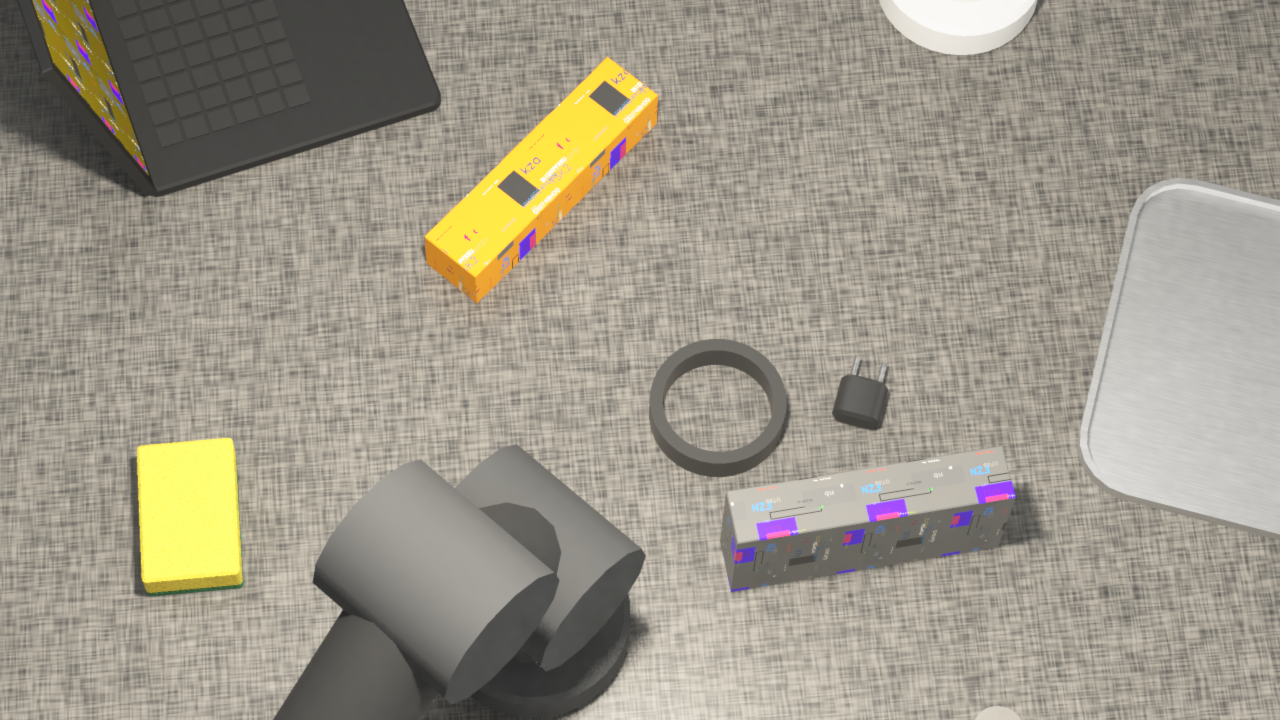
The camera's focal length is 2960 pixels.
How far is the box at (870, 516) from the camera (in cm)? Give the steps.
Actual span ≈ 19.5 cm
Opposite edges: (720, 542), (1014, 493)
Apparent span = √((1014 - 720)² + (542 - 493)²) = 298 px
Distance = focal length · actual span / apparent span = 2960 · 19.5 / 298 = 193.7 cm
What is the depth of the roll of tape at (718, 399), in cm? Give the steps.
Actual span ≈ 9.8 cm
Opposite edges: (718, 339), (718, 476)
Apparent span = 476 - 339 = 137 px
Distance = focal length · actual span / apparent span = 2960 · 9.8 / 137 = 211.7 cm
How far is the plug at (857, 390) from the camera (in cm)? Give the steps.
Actual span ≈ 3.3 cm
Opposite edges: (839, 386), (886, 398)
Apparent span = √((886 - 839)² + (398 - 386)²) = 49 px
Distance = focal length · actual span / apparent span = 2960 · 3.3 / 49 = 199.3 cm
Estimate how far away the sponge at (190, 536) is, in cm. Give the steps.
Actual span ≈ 10.3 cm
Opposite edges: (185, 442), (193, 592)
Apparent span = √((193 - 185)² + (592 - 442)²) = 150 px
Distance = focal length · actual span / apparent span = 2960 · 10.3 / 150 = 203.3 cm
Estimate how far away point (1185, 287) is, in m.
2.085
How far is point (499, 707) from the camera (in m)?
1.932
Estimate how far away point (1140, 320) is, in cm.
207.3
